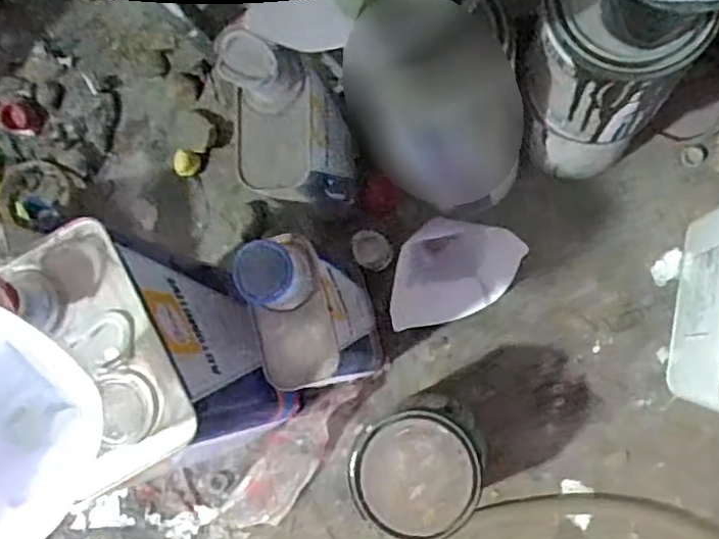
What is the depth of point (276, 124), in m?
0.547
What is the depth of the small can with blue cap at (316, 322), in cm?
58.1
